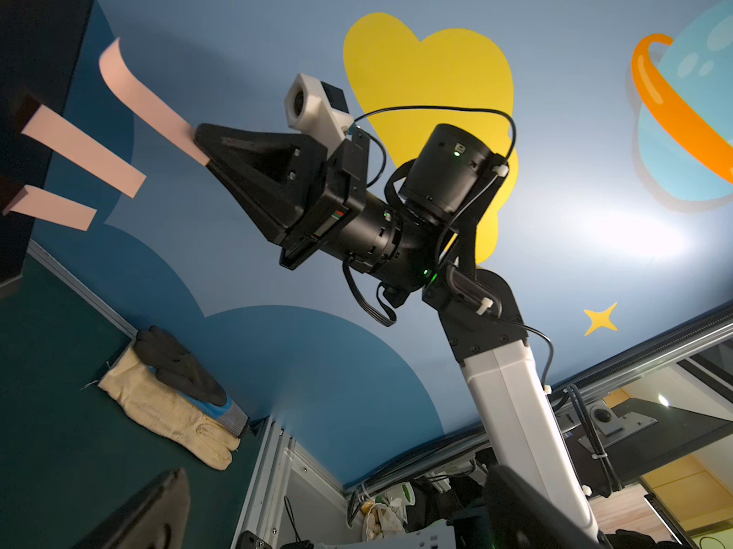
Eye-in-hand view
camera-to-spot at 527,348 distance: 25.4 cm
the spot at 377,255 observed depth: 24.3 cm
closest to lens, the spot at 555,85 or the spot at 338,215: the spot at 338,215
closer: the spot at 659,220 or the spot at 578,346: the spot at 659,220
